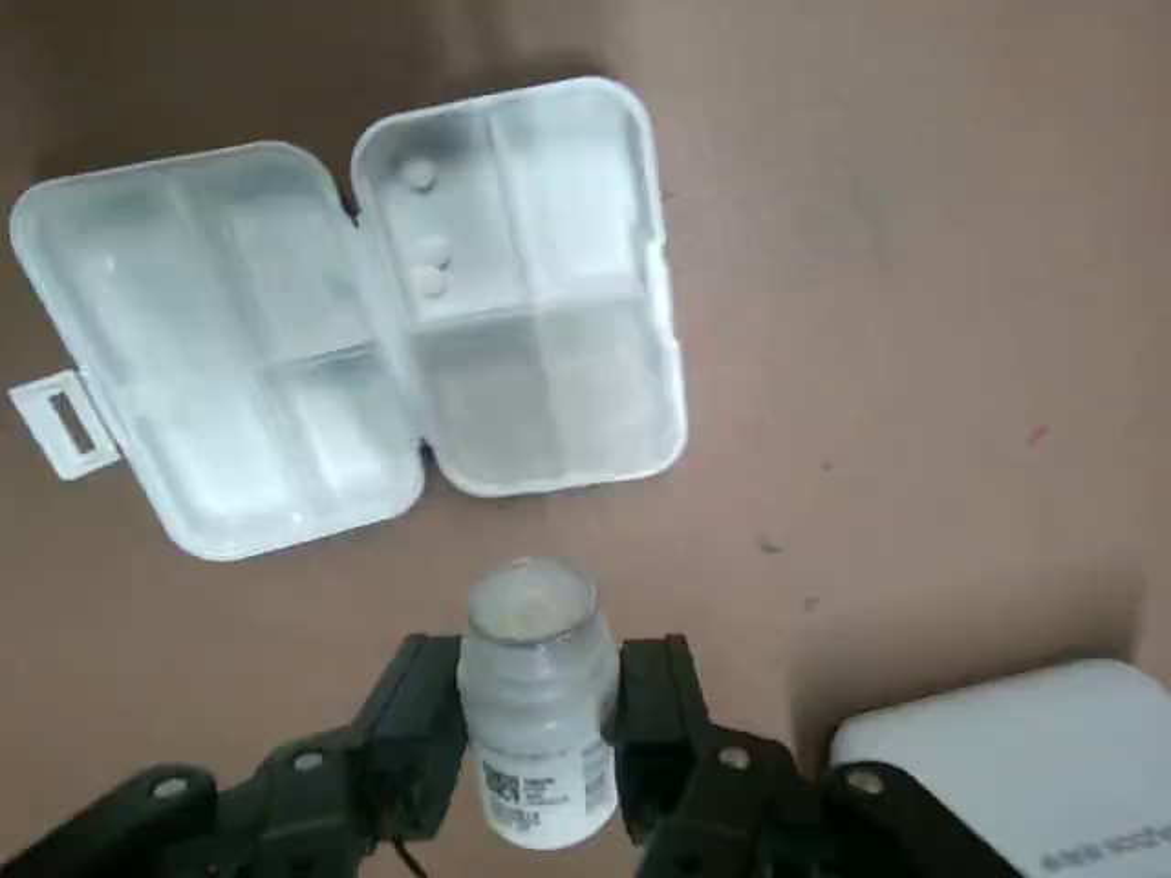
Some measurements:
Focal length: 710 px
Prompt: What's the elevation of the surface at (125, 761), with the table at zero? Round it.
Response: 0 cm

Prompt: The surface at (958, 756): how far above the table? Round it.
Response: 4 cm

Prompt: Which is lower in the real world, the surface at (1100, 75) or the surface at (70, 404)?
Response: the surface at (1100, 75)

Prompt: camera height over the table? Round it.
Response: 21 cm

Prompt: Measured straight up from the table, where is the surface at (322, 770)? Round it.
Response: 14 cm

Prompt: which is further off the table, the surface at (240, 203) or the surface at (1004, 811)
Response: the surface at (1004, 811)

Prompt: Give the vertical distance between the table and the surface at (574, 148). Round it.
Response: 2 cm

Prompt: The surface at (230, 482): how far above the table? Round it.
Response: 2 cm

